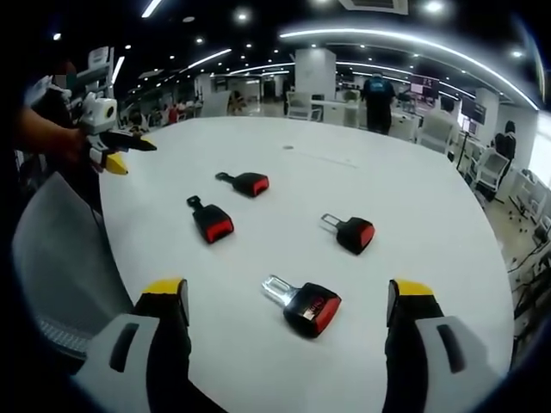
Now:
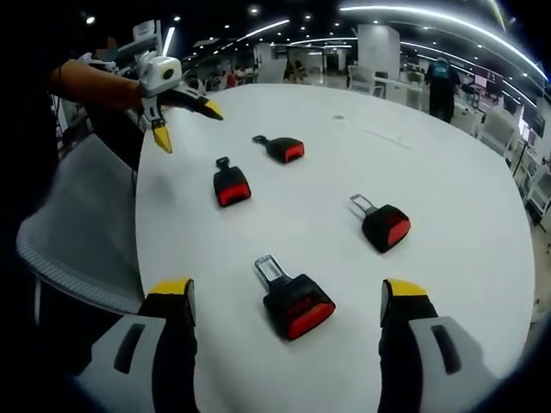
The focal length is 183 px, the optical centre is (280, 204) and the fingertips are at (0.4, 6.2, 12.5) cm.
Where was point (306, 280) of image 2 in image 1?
[313, 286]
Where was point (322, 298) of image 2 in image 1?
[330, 295]
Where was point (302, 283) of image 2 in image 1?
[310, 288]
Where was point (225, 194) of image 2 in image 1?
[211, 230]
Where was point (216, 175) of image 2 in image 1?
[194, 214]
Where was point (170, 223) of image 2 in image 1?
[159, 264]
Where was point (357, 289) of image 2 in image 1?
[348, 285]
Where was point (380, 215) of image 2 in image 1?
[350, 227]
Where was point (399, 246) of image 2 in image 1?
[370, 247]
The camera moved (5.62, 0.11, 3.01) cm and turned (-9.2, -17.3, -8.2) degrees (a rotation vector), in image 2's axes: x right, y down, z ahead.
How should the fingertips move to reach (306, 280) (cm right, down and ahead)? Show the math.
Same point in image 1: (313, 286)
Lens distortion: small
Corrected for the turn = (313, 286) rotated by (9.2, 17.3, 8.2) degrees = (360, 267)
Disparity in x = 360 − 306 = 54 px
Pixels from centre = 360 − 280 = 80 px
Depth = (focal length × move right − pixels from centre × move ahead) / disparity = (183 × 5.62 − 80 × 3.01) / 54 = (1028.46 − 240.8) / 54 = 787.66 / 54 = 14.6 cm
Right of the camera ≈ 2.2 cm
Down from the camera ≈ 6.6 cm
Offset = (right, down, depth) − fingertips = (2.2, 6.6, 14.6) − (0.4, 6.2, 12.5) = (1.8, 0.4, 2.1) cm
Would closing now pinch that exact spot? no
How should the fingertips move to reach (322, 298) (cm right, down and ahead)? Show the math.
Same point in image 1: (330, 295)
Lens distortion: significant, but it mostly cancels in the depth
Corrected for the turn = (330, 295) rotated by (9.2, 17.3, 8.2) degrees = (377, 280)
Disparity in x = 377 − 322 = 55 px
Pixels from centre = 377 − 280 = 97 px
Depth = (focal length × move right − pixels from centre × move ahead) / disparity = (183 × 5.62 − 97 × 3.01) / 55 = (1028.46 − 291.97) / 55 = 736.49 / 55 = 13.4 cm
Right of the camera ≈ 3.4 cm
Down from the camera ≈ 7.9 cm
Offset = (right, down, depth) − fingertips = (3.4, 7.9, 13.4) − (0.4, 6.2, 12.5) = (3.0, 1.7, 0.9) cm
Would closing now pinch that exact spot? maybe
